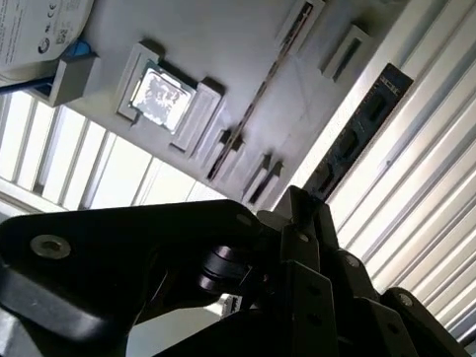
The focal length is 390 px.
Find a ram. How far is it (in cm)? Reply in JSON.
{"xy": [361, 126], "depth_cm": 13.8}
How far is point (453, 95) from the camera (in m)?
0.279
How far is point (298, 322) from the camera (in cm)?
7.8
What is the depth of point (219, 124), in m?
0.288
